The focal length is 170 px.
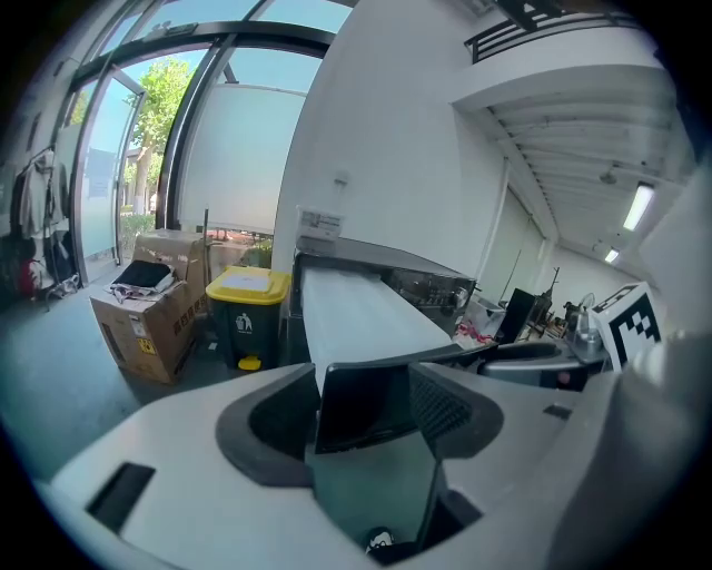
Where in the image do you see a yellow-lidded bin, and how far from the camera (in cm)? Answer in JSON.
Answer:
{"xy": [250, 312], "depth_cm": 68.2}

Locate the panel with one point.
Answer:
[362,406]

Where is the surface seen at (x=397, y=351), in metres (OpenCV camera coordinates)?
(0.033, 0.057, 0.132)

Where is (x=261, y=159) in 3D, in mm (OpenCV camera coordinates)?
(-726, -929, 986)

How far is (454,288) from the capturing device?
47.0 centimetres

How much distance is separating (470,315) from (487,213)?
4.113ft

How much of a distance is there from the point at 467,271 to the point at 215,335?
8.253ft

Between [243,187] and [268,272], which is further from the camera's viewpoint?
[243,187]

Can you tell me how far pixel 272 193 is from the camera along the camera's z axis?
1.101 m

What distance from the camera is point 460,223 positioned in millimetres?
1512

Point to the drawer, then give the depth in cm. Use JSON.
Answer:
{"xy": [357, 316], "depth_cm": 15.7}

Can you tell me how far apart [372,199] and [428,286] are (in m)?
0.941

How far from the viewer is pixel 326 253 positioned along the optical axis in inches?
13.36

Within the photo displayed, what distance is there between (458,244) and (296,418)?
76.64 inches

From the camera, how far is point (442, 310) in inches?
18.51

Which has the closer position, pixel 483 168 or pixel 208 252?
pixel 208 252

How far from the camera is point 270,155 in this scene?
0.996 meters

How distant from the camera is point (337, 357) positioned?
122 millimetres

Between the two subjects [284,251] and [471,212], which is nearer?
[284,251]

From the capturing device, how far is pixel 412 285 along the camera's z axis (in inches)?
15.47
